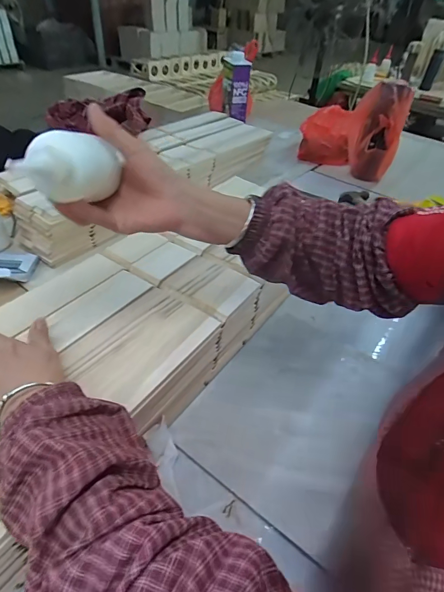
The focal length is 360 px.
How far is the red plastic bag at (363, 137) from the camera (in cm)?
109.4
